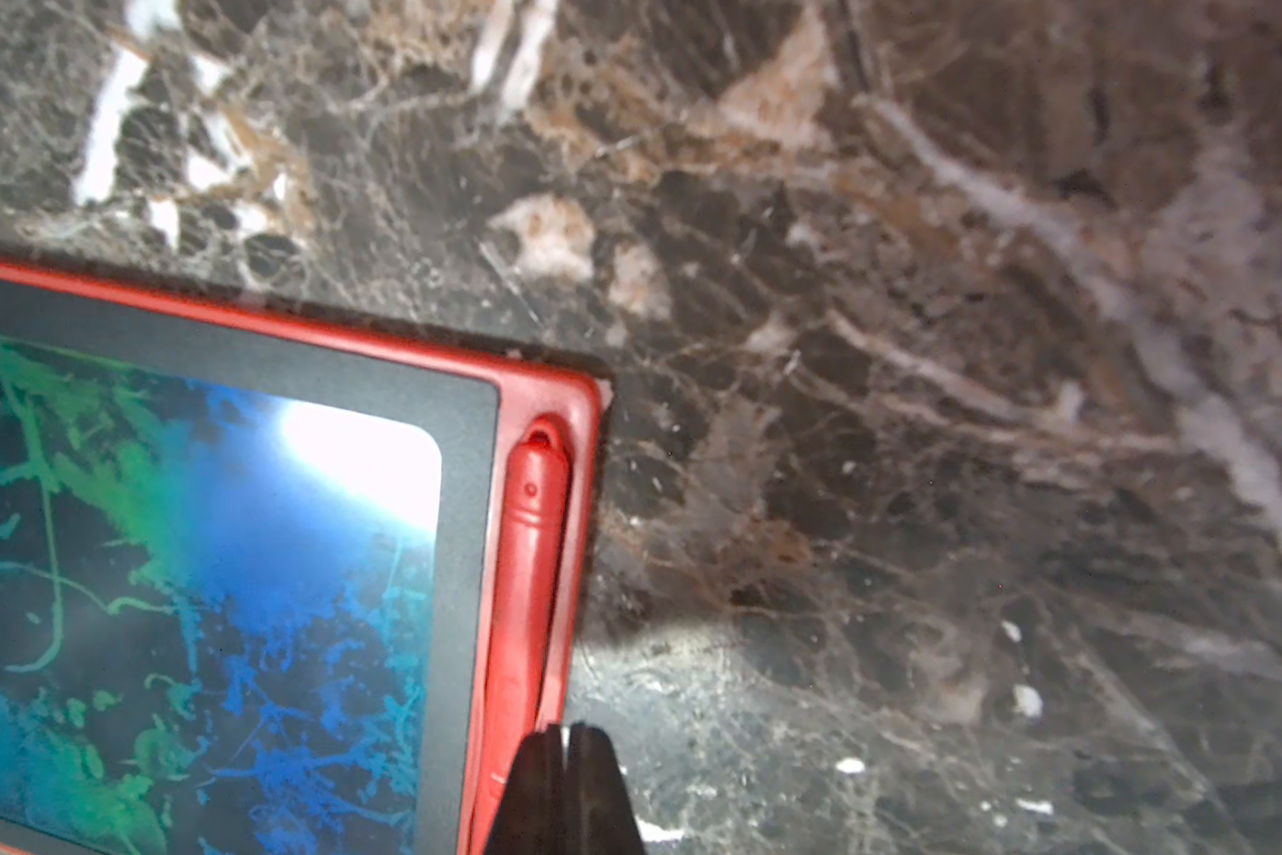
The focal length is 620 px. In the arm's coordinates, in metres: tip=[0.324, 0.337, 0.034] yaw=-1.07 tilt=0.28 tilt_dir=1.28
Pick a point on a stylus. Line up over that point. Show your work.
Stylus: pixel (536, 485)
Going straight down, the gripper lands at: (579, 681)
Offset right in the image ≈ -0.005 m
Offset up in the image ≈ 0.038 m
Image right, in the arm's axes = (cos(yaw), sin(yaw)) = (cos(-1.07), sin(-1.07)) = (0.480, -0.877)
Image up, in the arm's axes = (-sin(yaw), cos(yaw)) = (0.877, 0.480)
Move = offset right × image right + offset up × image up = -0.005 × (0.480, -0.877) + 0.038 × (0.877, 0.480) = (0.031, 0.023) m
Goal = tip + move = (0.324, 0.337) + (0.031, 0.023) = (0.355, 0.360) m
Distance to move = √(0.031² + 0.023²) = 0.039 m
Lined up to begin with (within 0.02 m)? 0.039 ≥ 0.02, so no
